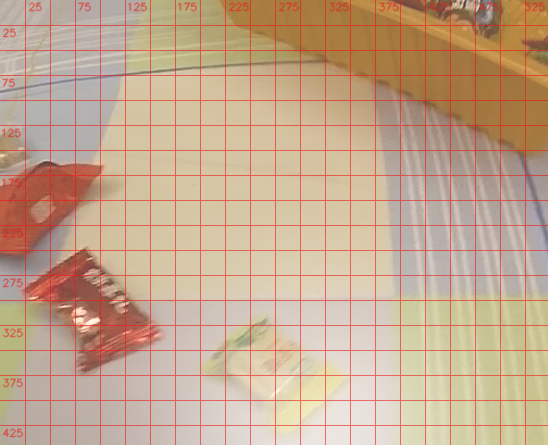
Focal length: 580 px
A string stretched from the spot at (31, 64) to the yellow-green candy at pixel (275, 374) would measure 300 mm.
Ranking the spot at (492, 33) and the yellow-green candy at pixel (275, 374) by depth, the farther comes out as the spot at (492, 33).
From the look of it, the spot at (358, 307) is 229 mm from the camera.
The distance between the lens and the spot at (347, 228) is 258 mm.
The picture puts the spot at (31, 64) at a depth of 384 mm.
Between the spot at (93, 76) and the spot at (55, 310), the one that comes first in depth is the spot at (55, 310).
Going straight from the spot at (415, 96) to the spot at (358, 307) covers 140 mm.
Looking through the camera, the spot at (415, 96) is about 315 mm away.
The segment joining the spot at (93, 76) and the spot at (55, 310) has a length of 184 mm.
